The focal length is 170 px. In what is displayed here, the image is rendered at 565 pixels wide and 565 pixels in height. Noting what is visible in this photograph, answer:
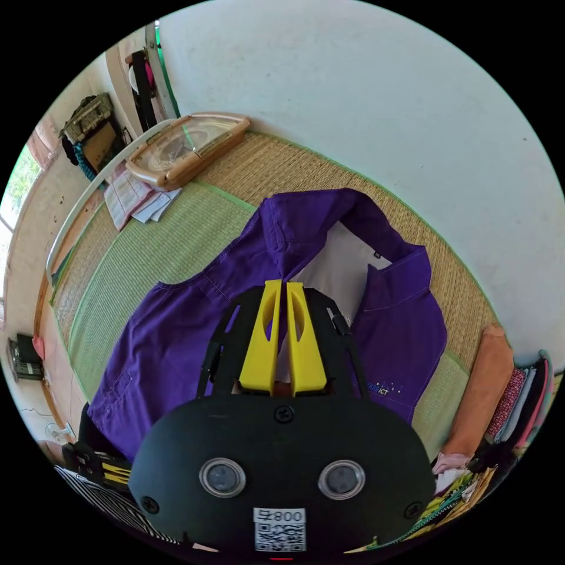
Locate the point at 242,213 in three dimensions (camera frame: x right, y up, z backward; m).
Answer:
(-0.096, 0.163, -0.342)

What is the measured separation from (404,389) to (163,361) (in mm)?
501

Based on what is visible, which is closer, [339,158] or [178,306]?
[178,306]

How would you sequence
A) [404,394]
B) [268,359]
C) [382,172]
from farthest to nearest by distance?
[382,172] > [404,394] > [268,359]

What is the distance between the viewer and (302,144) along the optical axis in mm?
397

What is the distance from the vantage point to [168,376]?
250mm

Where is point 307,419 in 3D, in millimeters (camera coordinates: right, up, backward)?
(7, -43, -43)

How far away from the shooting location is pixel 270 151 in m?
0.395

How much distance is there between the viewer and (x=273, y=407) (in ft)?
0.152

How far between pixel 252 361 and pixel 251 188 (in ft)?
1.345

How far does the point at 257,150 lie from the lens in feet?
1.301

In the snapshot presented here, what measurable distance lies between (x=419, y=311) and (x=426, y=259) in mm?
117

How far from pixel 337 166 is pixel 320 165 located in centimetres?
5.1

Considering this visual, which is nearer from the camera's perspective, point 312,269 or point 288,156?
point 312,269

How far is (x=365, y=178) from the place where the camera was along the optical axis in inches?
14.86

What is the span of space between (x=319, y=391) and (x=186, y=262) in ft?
1.165

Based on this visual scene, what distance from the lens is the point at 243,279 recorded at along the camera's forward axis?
11.87 inches

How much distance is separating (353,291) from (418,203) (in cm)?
33.7

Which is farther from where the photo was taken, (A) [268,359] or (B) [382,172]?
(B) [382,172]

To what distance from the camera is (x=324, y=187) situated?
0.367 m

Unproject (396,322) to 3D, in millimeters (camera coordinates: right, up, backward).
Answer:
(223, -71, -282)

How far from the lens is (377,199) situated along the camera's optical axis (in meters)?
0.363

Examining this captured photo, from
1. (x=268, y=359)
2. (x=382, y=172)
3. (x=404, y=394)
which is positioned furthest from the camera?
(x=382, y=172)
